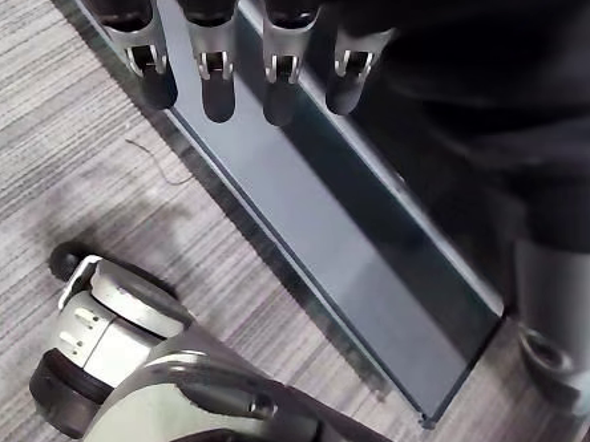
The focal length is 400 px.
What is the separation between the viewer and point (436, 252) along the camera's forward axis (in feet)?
2.012

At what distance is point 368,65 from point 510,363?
883 millimetres

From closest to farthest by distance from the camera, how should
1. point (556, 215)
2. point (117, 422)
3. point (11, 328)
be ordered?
point (556, 215), point (117, 422), point (11, 328)

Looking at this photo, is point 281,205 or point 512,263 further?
point 281,205

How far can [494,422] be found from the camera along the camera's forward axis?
0.822 m

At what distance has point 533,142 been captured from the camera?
0.232 ft

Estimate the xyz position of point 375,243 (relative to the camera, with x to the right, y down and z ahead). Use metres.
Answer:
(0.111, 0.031, 0.572)

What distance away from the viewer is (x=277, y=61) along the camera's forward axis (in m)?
0.147

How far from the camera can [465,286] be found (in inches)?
24.73

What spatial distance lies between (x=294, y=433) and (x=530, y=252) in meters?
0.126

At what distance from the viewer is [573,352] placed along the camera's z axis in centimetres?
10.7

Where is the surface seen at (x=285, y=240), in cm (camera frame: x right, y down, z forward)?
(-1.3, 2.5, 52.0)

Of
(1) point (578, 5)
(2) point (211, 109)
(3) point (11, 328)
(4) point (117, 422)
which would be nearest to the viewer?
(1) point (578, 5)

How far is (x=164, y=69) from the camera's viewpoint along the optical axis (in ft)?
0.460

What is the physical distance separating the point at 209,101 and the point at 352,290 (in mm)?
424

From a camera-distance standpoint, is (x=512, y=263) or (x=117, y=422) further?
(x=117, y=422)

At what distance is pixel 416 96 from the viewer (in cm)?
7.7

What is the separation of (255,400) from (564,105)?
6.66 inches

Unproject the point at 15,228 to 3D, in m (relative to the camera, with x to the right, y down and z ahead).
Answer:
(-0.377, 0.011, 0.523)

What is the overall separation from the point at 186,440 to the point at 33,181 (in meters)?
0.502

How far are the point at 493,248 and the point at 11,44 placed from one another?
0.778 m

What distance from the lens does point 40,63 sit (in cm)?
55.6

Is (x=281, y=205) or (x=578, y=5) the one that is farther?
(x=281, y=205)
